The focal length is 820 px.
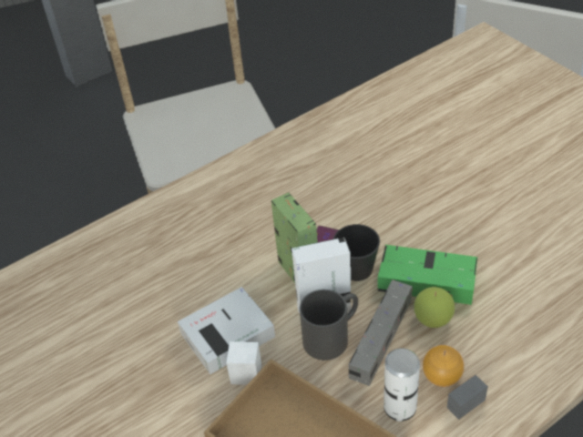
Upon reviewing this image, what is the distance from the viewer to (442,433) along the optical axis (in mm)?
1294

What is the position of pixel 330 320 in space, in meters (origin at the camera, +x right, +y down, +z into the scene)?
(0.069, 0.180, 1.450)

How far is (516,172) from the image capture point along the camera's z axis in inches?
67.07

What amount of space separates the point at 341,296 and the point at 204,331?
247mm

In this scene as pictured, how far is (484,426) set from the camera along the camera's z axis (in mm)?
1298

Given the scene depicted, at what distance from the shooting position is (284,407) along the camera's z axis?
1.345 meters

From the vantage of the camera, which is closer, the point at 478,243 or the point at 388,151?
the point at 478,243

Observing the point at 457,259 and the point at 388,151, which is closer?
the point at 457,259

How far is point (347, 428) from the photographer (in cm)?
131.0

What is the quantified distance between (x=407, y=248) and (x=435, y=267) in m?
0.068

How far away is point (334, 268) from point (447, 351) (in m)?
0.230

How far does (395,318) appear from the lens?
140.6cm

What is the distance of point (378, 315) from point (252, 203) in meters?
0.412

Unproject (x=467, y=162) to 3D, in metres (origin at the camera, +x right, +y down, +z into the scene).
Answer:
(0.375, -0.119, 1.735)

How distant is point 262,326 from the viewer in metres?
1.422

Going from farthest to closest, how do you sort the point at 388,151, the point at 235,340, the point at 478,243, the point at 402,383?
the point at 388,151
the point at 478,243
the point at 235,340
the point at 402,383

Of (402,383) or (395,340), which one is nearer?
(402,383)

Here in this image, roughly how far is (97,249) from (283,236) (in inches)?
15.77

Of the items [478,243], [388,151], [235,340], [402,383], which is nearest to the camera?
[402,383]

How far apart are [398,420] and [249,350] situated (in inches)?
10.54

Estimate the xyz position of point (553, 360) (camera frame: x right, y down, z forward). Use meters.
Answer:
(0.442, 0.241, 1.375)

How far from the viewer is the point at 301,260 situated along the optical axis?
53.11 inches

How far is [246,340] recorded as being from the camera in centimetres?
140.4
